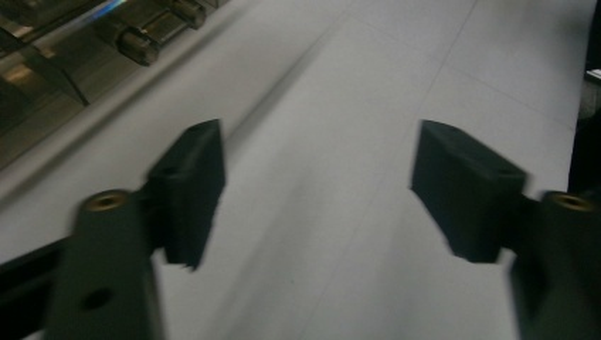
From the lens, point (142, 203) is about 7.6 centimetres away.
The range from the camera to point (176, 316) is 13.8 centimetres.
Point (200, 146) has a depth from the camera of 8.9 centimetres.
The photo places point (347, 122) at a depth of 20.3 centimetres.
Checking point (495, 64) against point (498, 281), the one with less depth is point (498, 281).
